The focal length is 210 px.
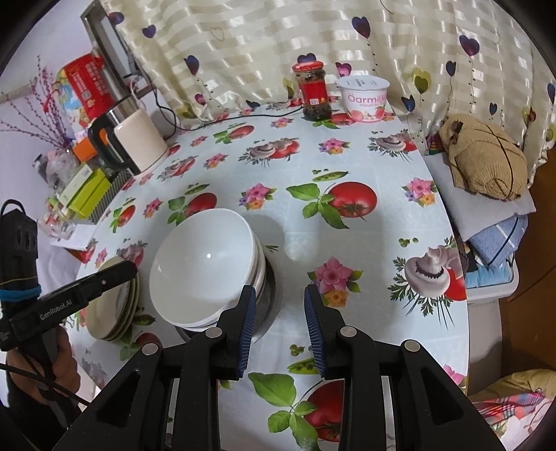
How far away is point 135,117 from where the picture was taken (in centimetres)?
41.0

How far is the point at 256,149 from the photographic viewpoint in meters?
0.41

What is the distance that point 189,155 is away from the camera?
0.49m

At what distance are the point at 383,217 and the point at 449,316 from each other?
0.14 metres

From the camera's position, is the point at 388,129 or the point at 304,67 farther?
the point at 388,129

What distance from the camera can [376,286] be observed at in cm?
20.0

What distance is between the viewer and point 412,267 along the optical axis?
197 mm

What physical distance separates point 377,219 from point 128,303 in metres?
0.36

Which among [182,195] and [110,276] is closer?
[110,276]

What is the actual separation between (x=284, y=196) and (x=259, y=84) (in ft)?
1.31

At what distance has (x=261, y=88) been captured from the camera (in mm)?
488

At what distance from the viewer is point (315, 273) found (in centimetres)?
22.8

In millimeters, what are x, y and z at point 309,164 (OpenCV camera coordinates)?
(53, -118, 336)

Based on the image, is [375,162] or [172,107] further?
[172,107]

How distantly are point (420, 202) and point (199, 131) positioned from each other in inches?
24.43

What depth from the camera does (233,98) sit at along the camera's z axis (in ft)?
1.71

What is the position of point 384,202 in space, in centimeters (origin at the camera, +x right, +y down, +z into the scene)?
(14.1, -4.4, 25.4)
